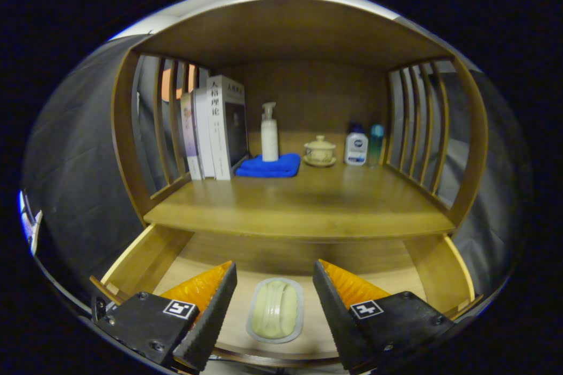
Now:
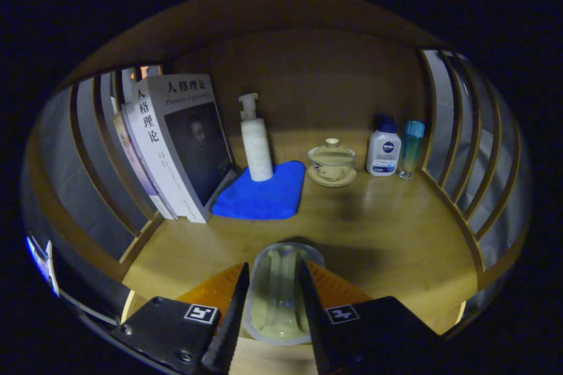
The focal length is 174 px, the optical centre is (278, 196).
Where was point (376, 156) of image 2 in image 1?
[350, 149]
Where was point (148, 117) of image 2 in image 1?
[216, 99]
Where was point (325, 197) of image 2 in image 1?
[315, 170]
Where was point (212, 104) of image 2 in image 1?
[243, 107]
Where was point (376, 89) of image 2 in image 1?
[352, 105]
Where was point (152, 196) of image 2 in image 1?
[190, 157]
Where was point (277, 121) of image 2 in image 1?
[283, 125]
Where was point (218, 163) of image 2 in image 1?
[241, 146]
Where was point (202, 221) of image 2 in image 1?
[227, 178]
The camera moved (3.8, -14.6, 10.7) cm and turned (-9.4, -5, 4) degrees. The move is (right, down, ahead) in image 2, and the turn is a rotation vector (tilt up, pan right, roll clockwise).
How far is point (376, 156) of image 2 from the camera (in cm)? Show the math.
Same point in image 1: (350, 149)
Lens distortion: too large to triangulate
Depth ≈ 27.5 cm
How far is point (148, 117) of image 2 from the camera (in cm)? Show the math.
Same point in image 1: (216, 99)
Lens distortion: too large to triangulate
Depth ≈ 14.1 cm
